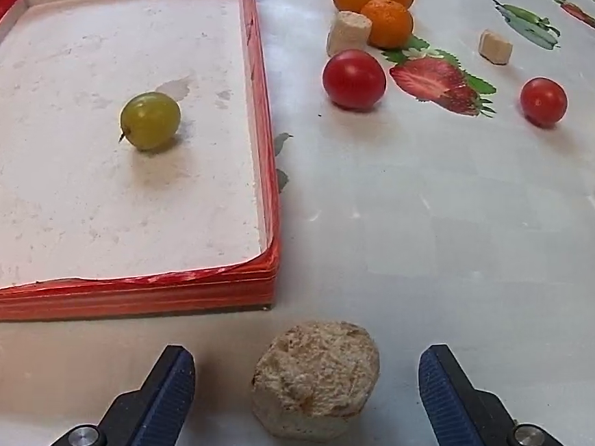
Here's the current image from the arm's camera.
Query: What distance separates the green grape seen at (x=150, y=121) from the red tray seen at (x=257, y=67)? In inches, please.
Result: 2.2 in
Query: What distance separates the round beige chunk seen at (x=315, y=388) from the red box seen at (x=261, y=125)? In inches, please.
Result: 4.2 in
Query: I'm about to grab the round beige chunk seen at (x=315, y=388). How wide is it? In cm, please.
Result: 3.5 cm
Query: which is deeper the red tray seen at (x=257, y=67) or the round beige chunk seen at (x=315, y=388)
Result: The red tray
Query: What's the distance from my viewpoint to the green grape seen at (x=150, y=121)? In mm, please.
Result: 166 mm
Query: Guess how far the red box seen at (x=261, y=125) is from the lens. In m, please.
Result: 0.167 m
